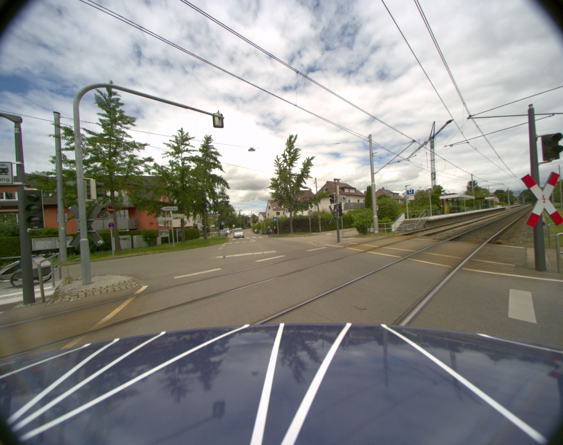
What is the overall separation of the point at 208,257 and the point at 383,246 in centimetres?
956

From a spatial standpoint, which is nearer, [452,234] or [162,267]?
[162,267]

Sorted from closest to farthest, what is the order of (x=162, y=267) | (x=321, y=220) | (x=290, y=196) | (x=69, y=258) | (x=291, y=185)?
1. (x=162, y=267)
2. (x=69, y=258)
3. (x=290, y=196)
4. (x=291, y=185)
5. (x=321, y=220)

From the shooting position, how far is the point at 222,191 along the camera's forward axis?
32.7 m

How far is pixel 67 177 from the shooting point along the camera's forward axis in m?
13.0

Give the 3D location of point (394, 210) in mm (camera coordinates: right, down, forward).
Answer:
(12188, -1490, 21438)

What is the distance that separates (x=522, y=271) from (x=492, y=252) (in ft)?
10.4

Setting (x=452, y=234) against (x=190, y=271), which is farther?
(x=452, y=234)

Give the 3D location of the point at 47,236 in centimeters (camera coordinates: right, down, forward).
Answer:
(-1734, 89, 1457)

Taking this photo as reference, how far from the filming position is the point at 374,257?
8.15 meters

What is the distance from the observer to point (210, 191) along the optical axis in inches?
907

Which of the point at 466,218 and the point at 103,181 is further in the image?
the point at 466,218

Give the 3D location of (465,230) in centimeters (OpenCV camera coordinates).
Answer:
(1618, 49, 1746)

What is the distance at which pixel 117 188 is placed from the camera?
15.4m

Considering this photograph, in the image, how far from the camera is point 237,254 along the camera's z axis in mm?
11541

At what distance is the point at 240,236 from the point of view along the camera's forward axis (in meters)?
32.0

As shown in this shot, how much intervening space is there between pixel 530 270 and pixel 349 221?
29.9 meters

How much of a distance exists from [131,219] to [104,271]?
19258 mm

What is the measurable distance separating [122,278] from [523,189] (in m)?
12.2

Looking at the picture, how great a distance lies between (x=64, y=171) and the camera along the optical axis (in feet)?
37.3

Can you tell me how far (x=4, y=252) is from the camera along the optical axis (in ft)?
41.3

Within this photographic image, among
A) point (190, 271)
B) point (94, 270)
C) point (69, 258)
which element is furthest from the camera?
point (69, 258)

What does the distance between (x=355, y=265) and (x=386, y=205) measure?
17.7m
